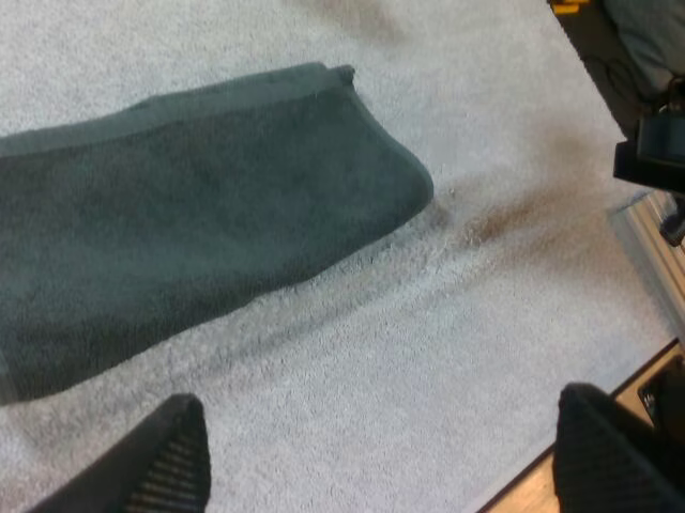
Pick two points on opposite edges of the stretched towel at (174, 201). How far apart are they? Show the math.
True size ≈ 13.4 cm
Edge pixels: (132, 107), (225, 312)
Size in the image = √((225 - 132)² + (312 - 107)²) = 225 px
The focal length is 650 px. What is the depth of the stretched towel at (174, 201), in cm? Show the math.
Depth = focal length · true size / size in the image = 650 · 13.4 / 225 = 38.7 cm
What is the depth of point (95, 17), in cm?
39.5
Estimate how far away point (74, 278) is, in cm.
33.9
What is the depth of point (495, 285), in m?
0.494
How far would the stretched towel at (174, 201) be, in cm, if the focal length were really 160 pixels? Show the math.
Depth = focal length · true size / size in the image = 160 · 13.4 / 225 = 9.5 cm
